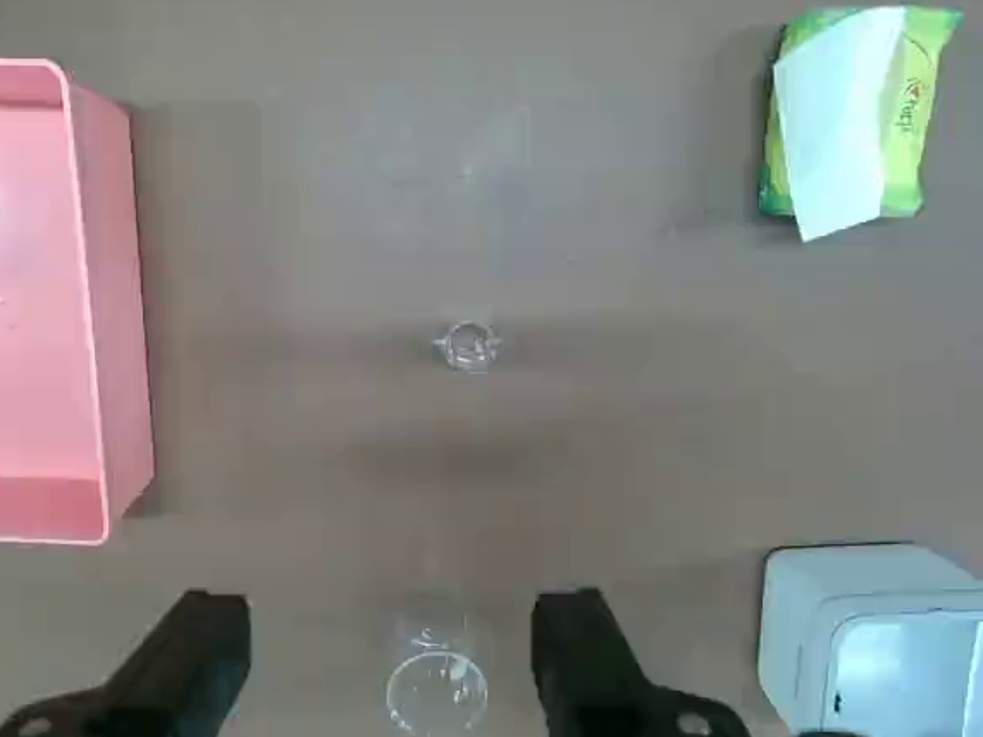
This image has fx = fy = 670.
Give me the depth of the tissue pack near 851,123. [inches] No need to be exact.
Depth: 17 in.
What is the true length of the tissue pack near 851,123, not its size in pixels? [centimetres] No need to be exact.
That's around 14 cm.
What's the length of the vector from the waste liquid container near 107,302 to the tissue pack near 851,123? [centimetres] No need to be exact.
52 cm
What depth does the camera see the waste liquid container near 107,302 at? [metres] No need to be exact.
Looks like 0.46 m.
